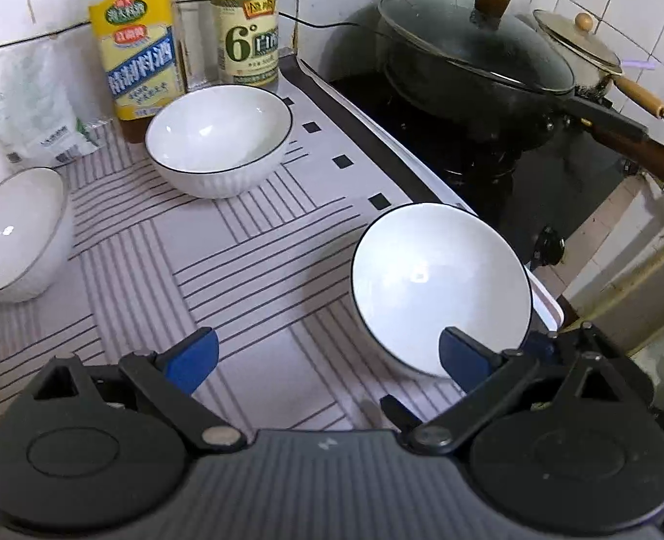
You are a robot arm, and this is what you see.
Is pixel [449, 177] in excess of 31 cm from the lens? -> yes
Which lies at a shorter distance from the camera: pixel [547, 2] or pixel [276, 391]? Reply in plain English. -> Pixel [276, 391] is nearer.
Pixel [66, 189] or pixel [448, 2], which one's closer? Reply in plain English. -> Pixel [66, 189] is closer to the camera.
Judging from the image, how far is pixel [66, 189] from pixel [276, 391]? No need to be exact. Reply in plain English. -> Roughly 21 cm.
